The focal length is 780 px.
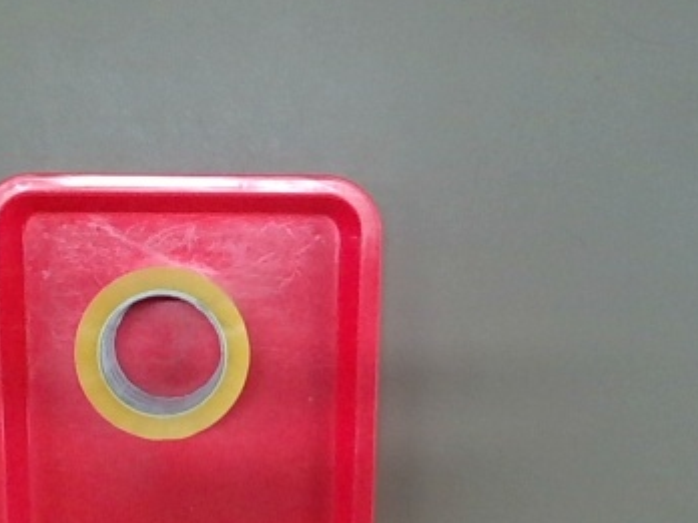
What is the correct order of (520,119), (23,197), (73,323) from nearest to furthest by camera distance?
(23,197)
(73,323)
(520,119)

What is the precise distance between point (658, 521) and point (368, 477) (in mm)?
224

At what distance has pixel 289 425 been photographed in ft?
1.785

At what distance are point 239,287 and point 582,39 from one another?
286 mm

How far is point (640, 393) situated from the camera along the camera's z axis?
1.899 feet

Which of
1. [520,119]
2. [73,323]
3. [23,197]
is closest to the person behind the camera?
[23,197]

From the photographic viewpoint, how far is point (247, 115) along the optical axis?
53.3 centimetres

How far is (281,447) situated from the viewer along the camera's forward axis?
0.544 meters

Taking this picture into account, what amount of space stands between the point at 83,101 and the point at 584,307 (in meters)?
0.375

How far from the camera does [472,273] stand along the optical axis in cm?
55.8

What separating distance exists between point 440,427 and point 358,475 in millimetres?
71

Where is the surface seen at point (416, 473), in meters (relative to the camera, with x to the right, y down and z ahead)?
(0.048, 0.153, 0.557)

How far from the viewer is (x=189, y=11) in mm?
525

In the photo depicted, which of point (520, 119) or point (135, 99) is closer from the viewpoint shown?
point (135, 99)

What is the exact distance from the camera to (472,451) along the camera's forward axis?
56.3 cm

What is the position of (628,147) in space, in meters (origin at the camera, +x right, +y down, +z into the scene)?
(0.190, -0.077, 0.571)

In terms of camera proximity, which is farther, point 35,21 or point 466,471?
point 466,471

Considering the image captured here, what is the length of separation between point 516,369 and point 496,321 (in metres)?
0.038

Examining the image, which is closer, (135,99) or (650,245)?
(135,99)

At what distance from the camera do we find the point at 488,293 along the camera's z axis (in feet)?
1.839

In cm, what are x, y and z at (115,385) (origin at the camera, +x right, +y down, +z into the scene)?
(-15.3, 8.1, 49.0)

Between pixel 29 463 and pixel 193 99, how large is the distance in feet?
0.916

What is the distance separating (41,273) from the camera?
1.688ft
